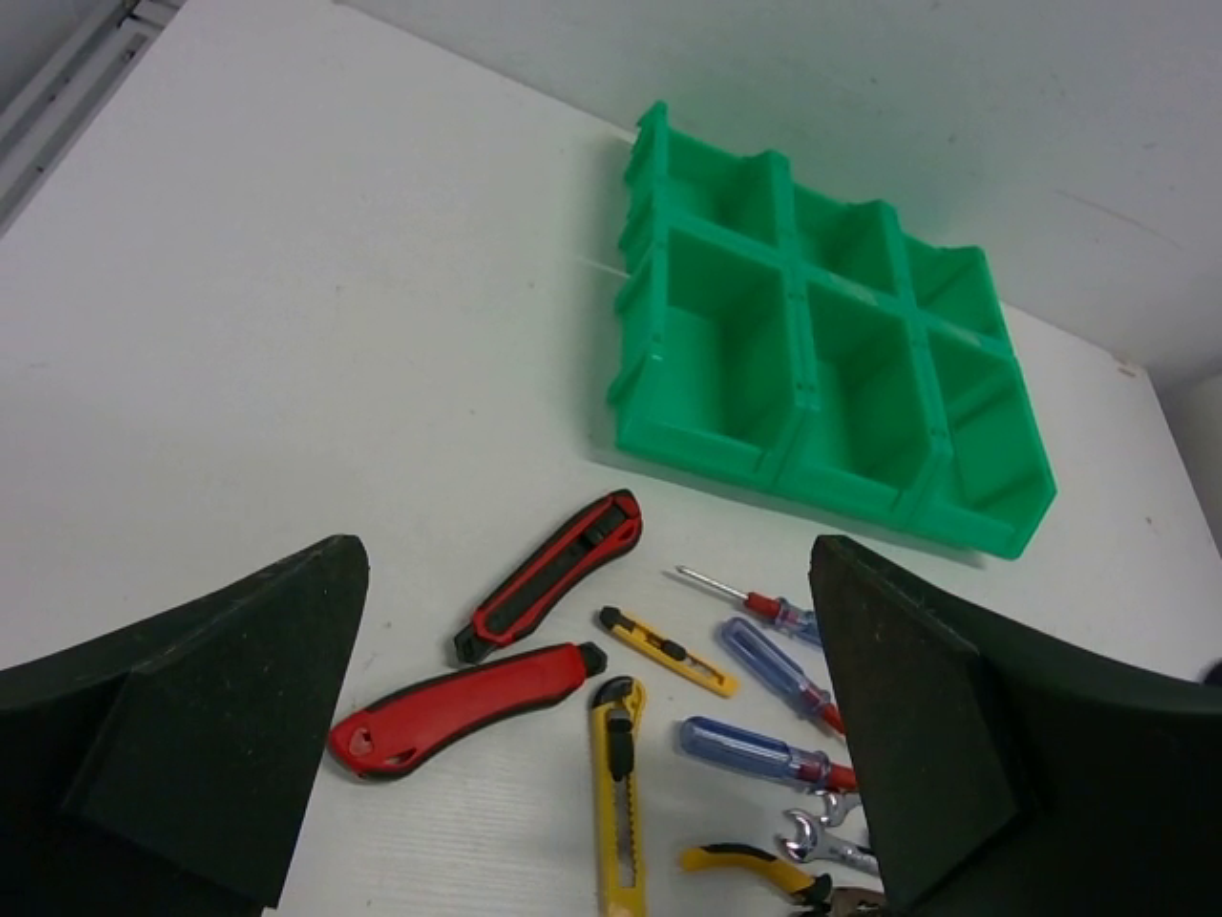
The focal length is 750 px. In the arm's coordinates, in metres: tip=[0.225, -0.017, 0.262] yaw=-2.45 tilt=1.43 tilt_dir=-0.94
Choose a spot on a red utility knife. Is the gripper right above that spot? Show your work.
Red utility knife: pixel (401, 730)
Where the gripper would land: (394, 754)
Error right in the image ≈ 0.003 m
Error up in the image ≈ 0.011 m
Image right, in the arm's axes = (cos(yaw), sin(yaw)) = (cos(-2.45), sin(-2.45)) = (-0.770, -0.638)
Image up, in the arm's axes = (-sin(yaw), cos(yaw)) = (0.638, -0.770)
Move = error right × image right + error up × image up = 0.003 × (-0.770, -0.638) + 0.011 × (0.638, -0.770) = (0.005, -0.010) m
New position = tip + move = (0.225, -0.017) + (0.005, -0.010) = (0.230, -0.027) m
Distance to move = √(0.005² + (-0.010)²) = 0.011 m
Lined up (within 0.02 m)? 0.011 < 0.02, so yes
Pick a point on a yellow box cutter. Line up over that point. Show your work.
Yellow box cutter: pixel (642, 639)
Where the gripper would land: (394, 754)
Error right in the image ≈ 0.140 m
Error up in the image ≈ 0.079 m
Image right, in the arm's axes = (cos(yaw), sin(yaw)) = (cos(-2.45), sin(-2.45)) = (-0.770, -0.638)
Image up, in the arm's axes = (-sin(yaw), cos(yaw)) = (0.638, -0.770)
Move = error right × image right + error up × image up = 0.140 × (-0.770, -0.638) + 0.079 × (0.638, -0.770) = (-0.057, -0.150) m
New position = tip + move = (0.225, -0.017) + (-0.057, -0.150) = (0.168, -0.167) m
Distance to move = √((-0.057)² + (-0.150)²) = 0.160 m
Already lined up (within 0.02 m)? 0.160 ≥ 0.02, so no
